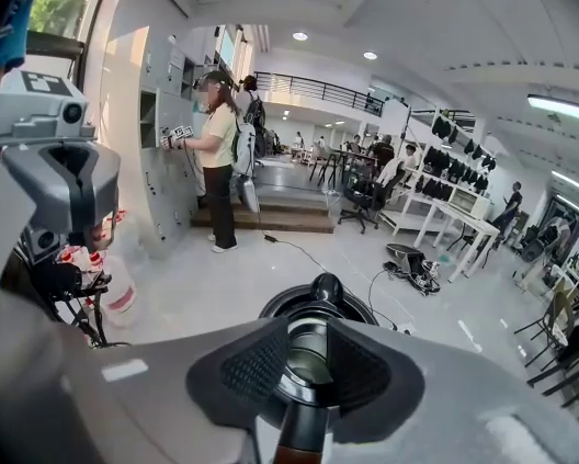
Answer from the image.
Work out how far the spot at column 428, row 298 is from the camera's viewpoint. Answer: 1.18 meters.
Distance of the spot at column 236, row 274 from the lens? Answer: 1.36 meters.
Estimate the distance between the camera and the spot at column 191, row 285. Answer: 1.20 meters.
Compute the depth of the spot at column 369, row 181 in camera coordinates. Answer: 2.19 meters.
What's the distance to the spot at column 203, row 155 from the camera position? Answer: 1.18 meters.
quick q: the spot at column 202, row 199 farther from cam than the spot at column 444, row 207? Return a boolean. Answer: True
